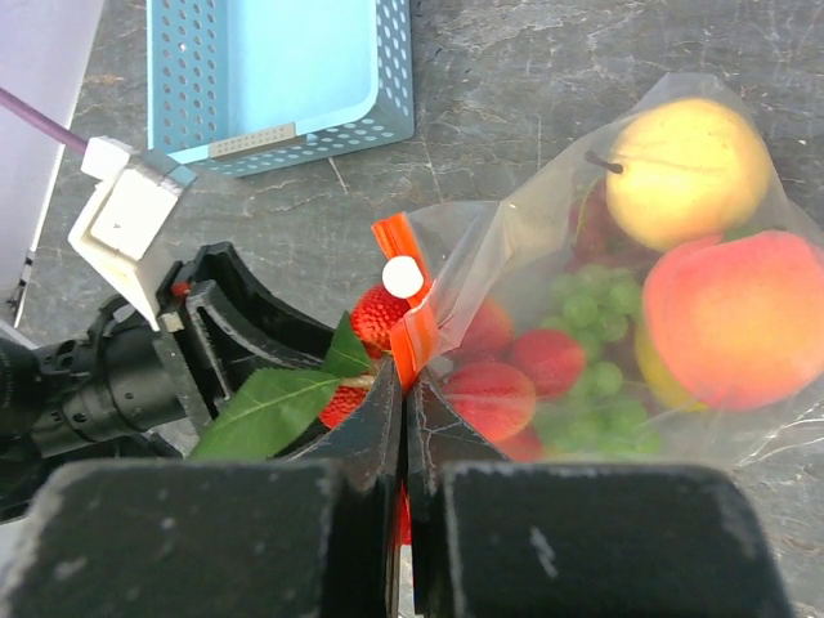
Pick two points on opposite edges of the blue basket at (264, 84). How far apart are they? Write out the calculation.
Physical size ≈ 21.4 cm
Edges: (148, 88), (411, 88)
Size in the image = 411 − 148 = 263 px
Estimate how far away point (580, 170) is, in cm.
34.2
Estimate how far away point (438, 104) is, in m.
0.390
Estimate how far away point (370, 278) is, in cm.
40.8
